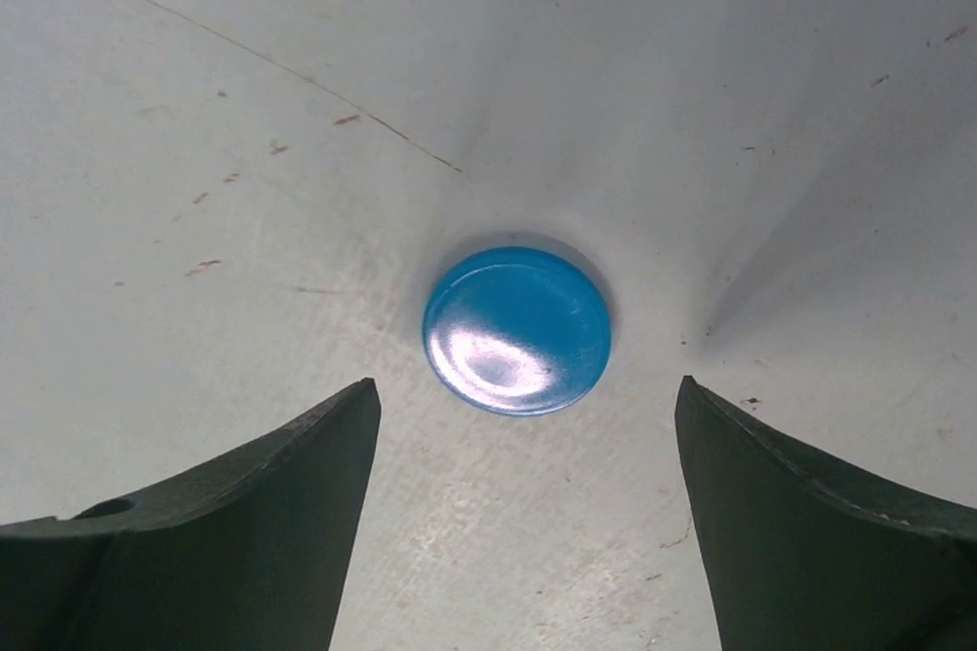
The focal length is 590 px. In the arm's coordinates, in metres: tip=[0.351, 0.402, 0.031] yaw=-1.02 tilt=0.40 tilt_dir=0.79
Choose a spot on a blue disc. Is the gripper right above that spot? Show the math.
Blue disc: at (516, 319)
Spot straight below the gripper: (529, 369)
Error right in the picture ≈ -0.003 m
Error up in the picture ≈ 0.015 m
Picture right, in the arm's axes = (cos(yaw), sin(yaw)) = (cos(-1.02), sin(-1.02)) = (0.523, -0.852)
Picture up, in the arm's axes = (-sin(yaw), cos(yaw)) = (0.852, 0.523)
Move = error right · picture right + error up · picture up = -0.003 · (0.523, -0.852) + 0.015 · (0.852, 0.523) = (0.011, 0.010) m
Goal = tip + move = (0.351, 0.402) + (0.011, 0.010) = (0.362, 0.412) m
Length of the move = √(0.011² + 0.010²) = 0.015 m
Lined up (within 0.02 m)? 0.015 < 0.02, so yes
